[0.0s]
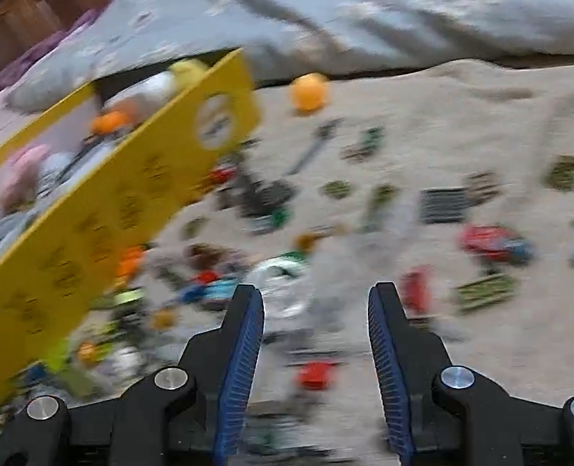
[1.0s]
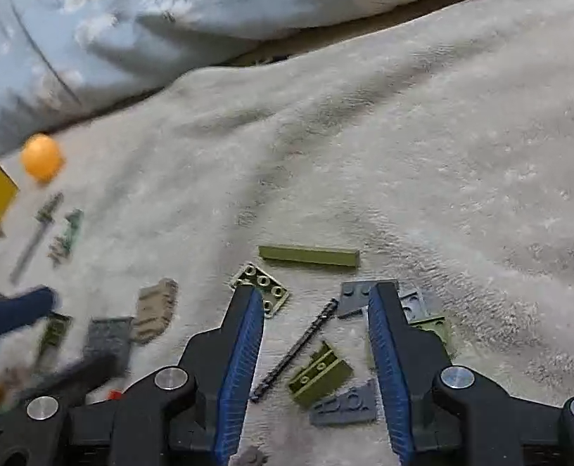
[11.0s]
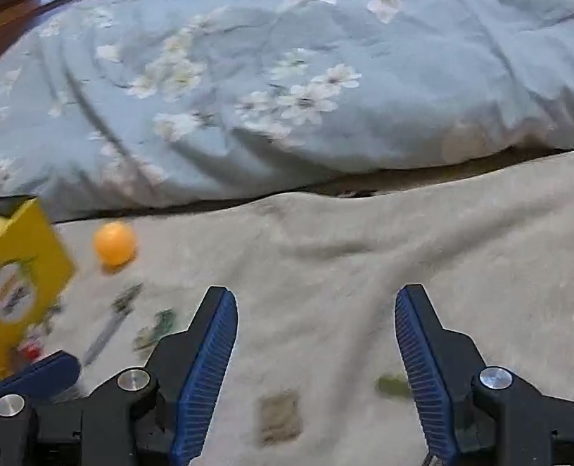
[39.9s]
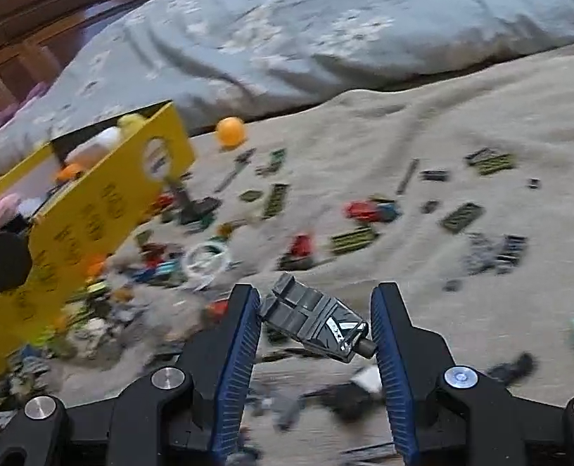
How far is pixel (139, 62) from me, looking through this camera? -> 0.894m
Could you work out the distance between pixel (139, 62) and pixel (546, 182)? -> 0.883m
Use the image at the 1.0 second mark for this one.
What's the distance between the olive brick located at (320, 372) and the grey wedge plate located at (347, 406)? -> 0.016m
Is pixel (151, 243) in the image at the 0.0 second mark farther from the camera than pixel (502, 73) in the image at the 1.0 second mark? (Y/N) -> Y
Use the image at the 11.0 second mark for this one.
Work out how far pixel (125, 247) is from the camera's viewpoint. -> 0.381m
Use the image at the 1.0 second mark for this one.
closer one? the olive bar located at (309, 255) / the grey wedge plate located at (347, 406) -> the grey wedge plate
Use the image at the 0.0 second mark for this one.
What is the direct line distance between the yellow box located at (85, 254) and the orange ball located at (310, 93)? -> 0.279m
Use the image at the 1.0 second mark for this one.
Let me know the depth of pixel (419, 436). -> 0.069m
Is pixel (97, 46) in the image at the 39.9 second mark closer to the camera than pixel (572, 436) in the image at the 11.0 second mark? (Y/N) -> N
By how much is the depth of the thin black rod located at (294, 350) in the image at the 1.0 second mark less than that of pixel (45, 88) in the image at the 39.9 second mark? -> 1.117m
